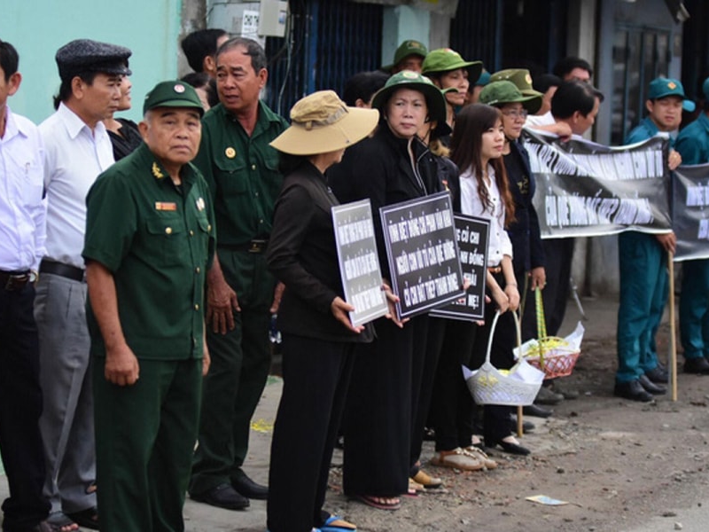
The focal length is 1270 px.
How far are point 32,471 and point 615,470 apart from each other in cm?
352

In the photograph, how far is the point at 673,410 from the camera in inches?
359

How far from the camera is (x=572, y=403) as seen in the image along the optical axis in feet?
30.5

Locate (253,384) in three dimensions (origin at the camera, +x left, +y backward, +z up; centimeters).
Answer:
(52, -652, -61)

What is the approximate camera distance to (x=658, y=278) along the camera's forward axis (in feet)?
32.1

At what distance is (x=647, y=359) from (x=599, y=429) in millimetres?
1690

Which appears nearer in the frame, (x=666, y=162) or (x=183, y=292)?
(x=183, y=292)

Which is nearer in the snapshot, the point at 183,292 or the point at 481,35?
the point at 183,292

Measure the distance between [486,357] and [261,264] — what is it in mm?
1618

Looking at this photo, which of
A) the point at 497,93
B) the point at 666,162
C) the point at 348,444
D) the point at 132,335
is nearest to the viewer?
the point at 132,335

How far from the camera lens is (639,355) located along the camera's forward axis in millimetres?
9745

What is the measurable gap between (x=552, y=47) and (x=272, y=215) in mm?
8015

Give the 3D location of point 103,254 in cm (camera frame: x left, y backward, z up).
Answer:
(94, -475, 4)

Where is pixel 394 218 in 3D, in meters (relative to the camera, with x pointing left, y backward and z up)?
(-0.19, -6.08, 0.23)

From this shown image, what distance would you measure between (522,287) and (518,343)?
1.70ft

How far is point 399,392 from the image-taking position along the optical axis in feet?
20.3

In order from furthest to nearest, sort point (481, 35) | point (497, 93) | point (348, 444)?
point (481, 35) > point (497, 93) > point (348, 444)

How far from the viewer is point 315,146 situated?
551 cm

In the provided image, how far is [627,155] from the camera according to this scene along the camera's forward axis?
9690 millimetres

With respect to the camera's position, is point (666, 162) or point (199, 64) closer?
point (199, 64)

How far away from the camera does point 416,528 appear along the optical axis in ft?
20.1

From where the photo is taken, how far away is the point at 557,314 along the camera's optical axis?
9.38 meters

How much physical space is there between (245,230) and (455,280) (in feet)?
3.65
